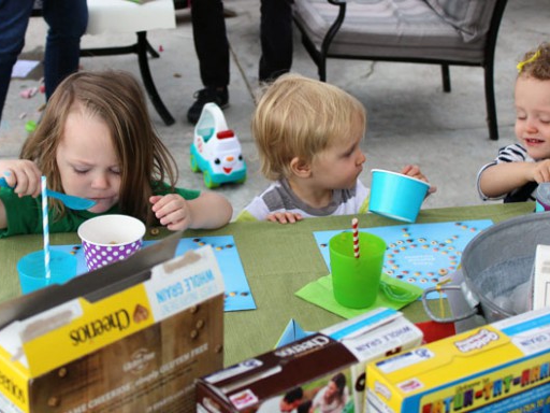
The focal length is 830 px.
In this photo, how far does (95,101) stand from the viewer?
190 centimetres

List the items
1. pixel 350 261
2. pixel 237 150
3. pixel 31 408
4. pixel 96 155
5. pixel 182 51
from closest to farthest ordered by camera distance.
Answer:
pixel 31 408 → pixel 350 261 → pixel 96 155 → pixel 237 150 → pixel 182 51

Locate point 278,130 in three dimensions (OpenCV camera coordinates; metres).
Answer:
(0.01, -0.20, 2.17)

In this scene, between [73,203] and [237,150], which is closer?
[73,203]

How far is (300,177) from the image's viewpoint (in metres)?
2.20

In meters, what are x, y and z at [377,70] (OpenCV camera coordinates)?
(0.66, -0.87, 5.32)

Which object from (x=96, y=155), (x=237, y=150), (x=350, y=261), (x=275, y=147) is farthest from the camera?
(x=237, y=150)

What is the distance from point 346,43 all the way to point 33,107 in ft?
5.97

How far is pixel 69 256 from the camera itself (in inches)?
61.2

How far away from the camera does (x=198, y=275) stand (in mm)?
974

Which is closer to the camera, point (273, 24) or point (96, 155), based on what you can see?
point (96, 155)

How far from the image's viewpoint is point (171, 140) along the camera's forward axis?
431 cm

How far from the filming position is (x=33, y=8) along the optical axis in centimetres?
407

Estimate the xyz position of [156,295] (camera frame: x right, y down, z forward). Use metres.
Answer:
(-0.13, 0.10, 0.94)

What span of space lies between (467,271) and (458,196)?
8.95ft

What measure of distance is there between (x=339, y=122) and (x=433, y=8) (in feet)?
7.91

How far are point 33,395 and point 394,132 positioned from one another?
3.81m

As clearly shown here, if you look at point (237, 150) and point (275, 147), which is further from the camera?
point (237, 150)

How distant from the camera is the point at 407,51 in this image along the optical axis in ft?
13.5

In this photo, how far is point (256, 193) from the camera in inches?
152

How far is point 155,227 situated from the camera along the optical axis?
1.91 metres

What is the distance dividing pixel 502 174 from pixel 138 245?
1.08 meters

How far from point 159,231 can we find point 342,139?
0.54 metres
